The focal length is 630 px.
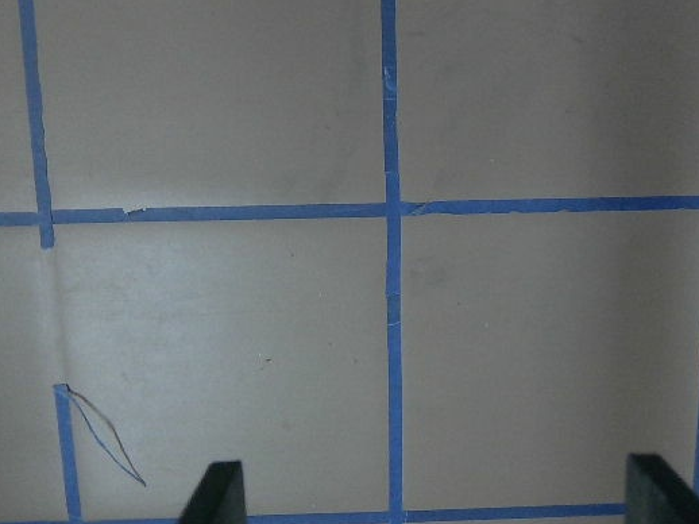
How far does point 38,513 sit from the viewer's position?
1.640 ft

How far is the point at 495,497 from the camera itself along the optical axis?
0.488 meters

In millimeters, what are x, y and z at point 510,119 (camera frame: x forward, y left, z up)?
(434, -113, 100)

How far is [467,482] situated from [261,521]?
0.535ft

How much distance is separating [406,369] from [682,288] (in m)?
0.213

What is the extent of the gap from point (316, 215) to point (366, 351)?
10.8cm

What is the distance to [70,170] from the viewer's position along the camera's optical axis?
0.449 m

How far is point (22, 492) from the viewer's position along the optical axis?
49.7 cm

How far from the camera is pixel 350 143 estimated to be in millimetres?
440

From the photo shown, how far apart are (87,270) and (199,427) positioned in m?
0.142

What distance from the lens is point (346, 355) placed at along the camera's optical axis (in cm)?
47.0

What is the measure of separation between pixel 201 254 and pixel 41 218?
11.5 centimetres

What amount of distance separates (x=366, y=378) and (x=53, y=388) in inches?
9.14

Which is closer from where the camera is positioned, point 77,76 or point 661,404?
point 77,76

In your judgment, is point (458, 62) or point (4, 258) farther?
point (4, 258)

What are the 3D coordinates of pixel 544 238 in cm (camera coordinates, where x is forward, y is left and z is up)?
(45.0, -14.2, 1.7)

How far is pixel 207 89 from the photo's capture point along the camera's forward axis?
0.436 metres

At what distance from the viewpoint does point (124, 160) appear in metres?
0.447

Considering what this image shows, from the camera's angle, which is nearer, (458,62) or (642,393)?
(458,62)

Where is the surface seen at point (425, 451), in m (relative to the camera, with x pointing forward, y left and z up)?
(0.483, -0.059, -0.145)

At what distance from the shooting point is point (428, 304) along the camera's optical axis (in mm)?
461
